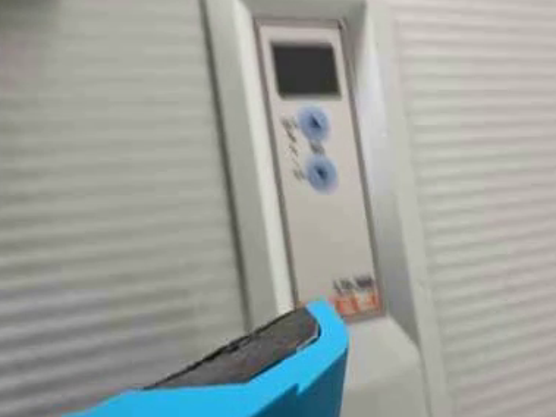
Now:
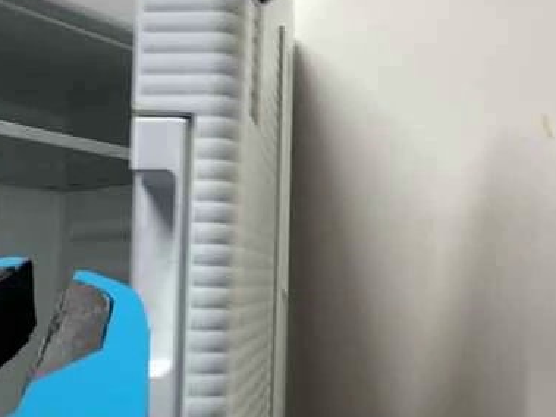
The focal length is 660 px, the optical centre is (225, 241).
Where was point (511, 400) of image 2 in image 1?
out of view
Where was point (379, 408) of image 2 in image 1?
out of view
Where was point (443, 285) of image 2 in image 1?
out of view
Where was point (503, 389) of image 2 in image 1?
out of view
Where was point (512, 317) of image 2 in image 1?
out of view
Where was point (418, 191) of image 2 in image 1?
out of view
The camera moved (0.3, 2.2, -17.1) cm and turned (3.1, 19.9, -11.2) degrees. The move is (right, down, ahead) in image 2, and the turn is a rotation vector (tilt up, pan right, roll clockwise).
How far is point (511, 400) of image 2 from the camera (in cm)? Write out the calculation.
Same point in image 1: out of view, so can't triangulate
Depth ~ 37.4 cm
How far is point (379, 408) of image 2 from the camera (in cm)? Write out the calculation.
Same point in image 1: out of view, so can't triangulate
Depth ~ 42.0 cm
